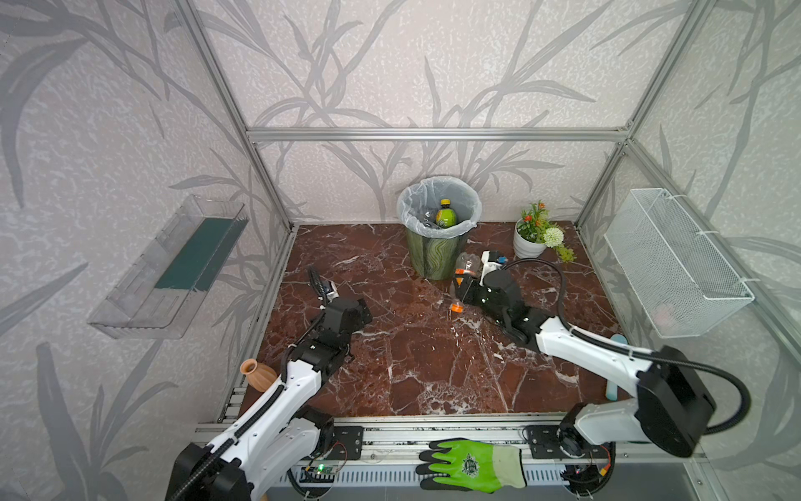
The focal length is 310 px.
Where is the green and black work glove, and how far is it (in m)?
(463, 464), 0.708 m
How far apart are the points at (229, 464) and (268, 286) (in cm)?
77.6
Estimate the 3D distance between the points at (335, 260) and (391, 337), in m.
0.370
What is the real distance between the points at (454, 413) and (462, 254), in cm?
41.6
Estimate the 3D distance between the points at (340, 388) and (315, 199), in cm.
69.1
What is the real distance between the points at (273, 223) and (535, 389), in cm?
106.7
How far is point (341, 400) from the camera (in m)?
0.819
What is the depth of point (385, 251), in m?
1.146
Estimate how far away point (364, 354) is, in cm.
89.6
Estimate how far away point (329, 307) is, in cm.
62.2
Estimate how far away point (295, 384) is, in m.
0.521
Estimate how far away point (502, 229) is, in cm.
122.1
